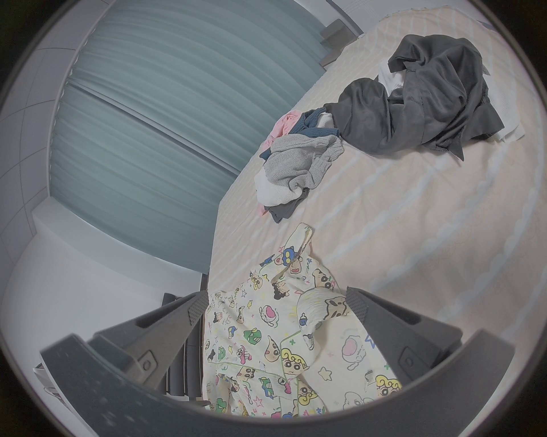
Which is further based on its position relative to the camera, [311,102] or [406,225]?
[311,102]

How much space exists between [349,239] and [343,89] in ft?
2.072

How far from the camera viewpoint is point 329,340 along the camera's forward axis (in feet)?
0.557

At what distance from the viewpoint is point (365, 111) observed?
0.270 m

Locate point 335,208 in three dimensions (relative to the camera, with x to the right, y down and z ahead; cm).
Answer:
(12.3, -2.0, 27.6)

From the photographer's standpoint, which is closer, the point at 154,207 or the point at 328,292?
the point at 328,292

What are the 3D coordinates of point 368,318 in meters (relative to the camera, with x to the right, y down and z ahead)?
(0.054, 0.056, 0.064)

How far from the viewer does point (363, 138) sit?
10.46 inches

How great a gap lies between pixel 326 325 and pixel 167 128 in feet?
5.204

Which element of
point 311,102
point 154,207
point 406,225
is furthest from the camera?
point 154,207

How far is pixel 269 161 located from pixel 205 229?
1.600 metres

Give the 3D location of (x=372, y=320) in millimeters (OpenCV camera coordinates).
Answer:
(53, 55, 60)

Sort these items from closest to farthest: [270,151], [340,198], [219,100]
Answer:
[340,198] → [270,151] → [219,100]

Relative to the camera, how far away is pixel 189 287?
5.850ft

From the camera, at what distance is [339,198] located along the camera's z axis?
27.9 centimetres

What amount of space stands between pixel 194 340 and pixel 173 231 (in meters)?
1.345

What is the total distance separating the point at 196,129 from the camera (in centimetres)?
106.8

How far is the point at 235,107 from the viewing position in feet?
3.460

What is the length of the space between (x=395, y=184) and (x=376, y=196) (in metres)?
0.037

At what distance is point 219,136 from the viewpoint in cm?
116.2

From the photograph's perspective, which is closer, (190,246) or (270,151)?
(270,151)

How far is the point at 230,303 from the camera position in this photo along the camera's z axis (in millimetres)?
433

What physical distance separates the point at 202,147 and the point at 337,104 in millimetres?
1201
